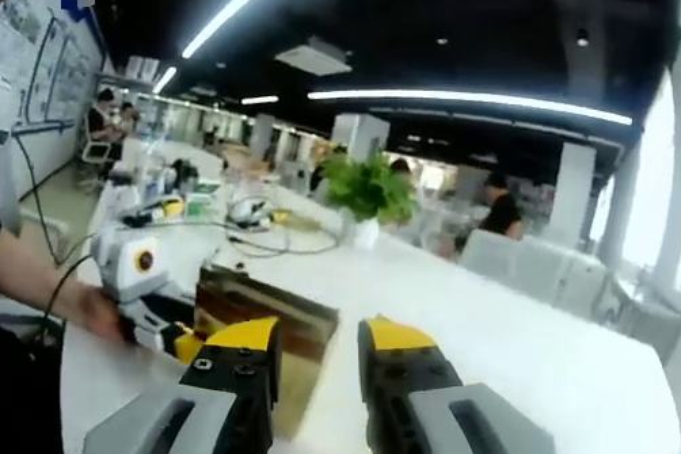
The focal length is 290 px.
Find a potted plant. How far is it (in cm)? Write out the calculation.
Position in the image: (372, 197)
Opposite edges: (339, 207), (406, 181)
Span in the image = √((406 − 339)² + (207 − 181)²) = 72 px
Real span ≈ 24.6 cm
Distance = focal length × real span / span in the image = 290 × 24.6 / 72 = 99.1 cm
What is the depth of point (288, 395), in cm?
20.7
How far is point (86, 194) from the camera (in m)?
2.812
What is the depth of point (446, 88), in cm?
379.6
